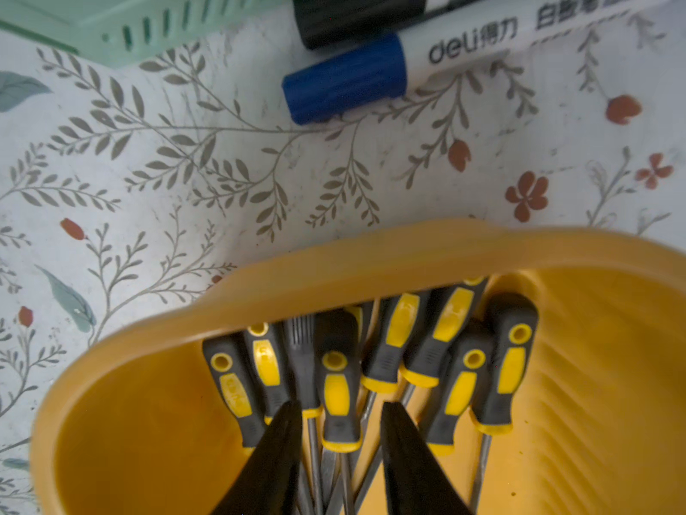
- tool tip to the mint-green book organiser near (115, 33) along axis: 37 millimeters
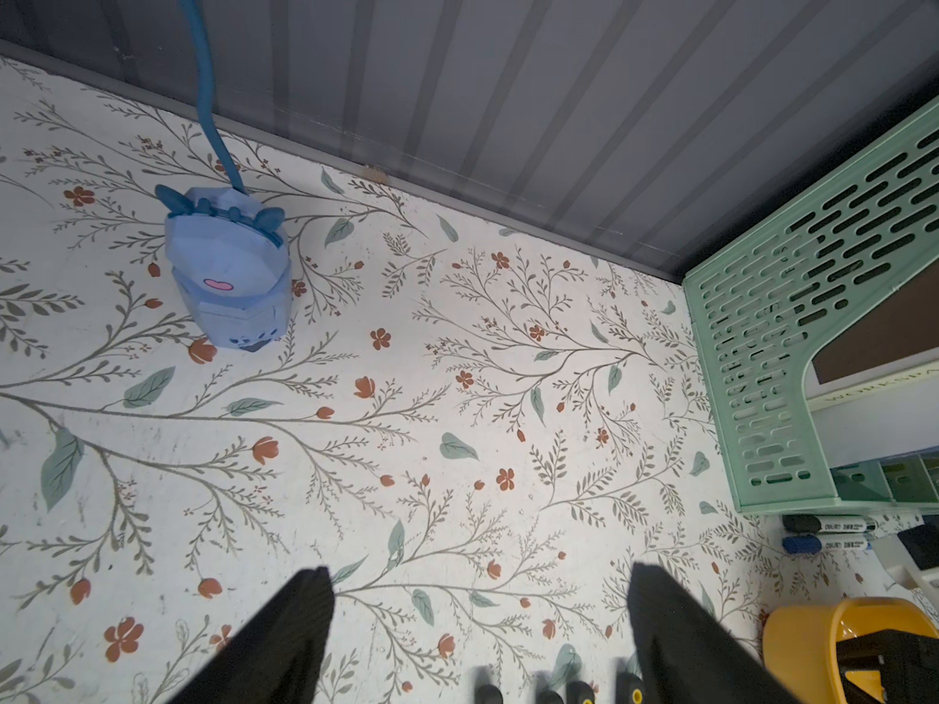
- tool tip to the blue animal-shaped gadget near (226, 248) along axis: 134 millimeters
